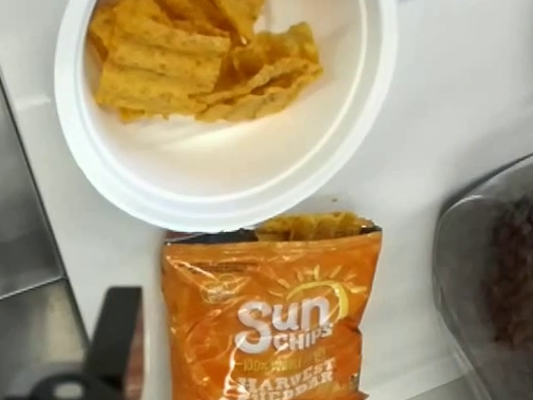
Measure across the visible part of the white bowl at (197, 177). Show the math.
Physical span ≈ 15.2 cm
Opposite edges: (58, 109), (396, 7)
Apparent span = √((396 − 58)² + (109 − 7)²) = 353 px
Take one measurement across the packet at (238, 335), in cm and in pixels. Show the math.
Physical span ≈ 11.0 cm
Opposite edges: (169, 341), (357, 327)
Apparent span = √((357 − 169)² + (341 − 327)²) = 189 px
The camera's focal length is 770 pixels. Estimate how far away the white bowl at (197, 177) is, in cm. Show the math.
Depth = focal length × physical span / apparent span = 770 × 15.2 / 353 = 33.2 cm
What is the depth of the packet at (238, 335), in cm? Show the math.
Depth = focal length × physical span / apparent span = 770 × 11.0 / 189 = 44.8 cm
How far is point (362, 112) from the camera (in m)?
0.358
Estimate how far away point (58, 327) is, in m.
0.585
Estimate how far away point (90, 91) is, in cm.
33.6
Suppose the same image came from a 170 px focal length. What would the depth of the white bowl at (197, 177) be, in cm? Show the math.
Depth = focal length × physical span / apparent span = 170 × 15.2 / 353 = 7.3 cm
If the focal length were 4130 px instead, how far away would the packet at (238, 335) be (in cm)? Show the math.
Depth = focal length × physical span / apparent span = 4130 × 11.0 / 189 = 240.4 cm
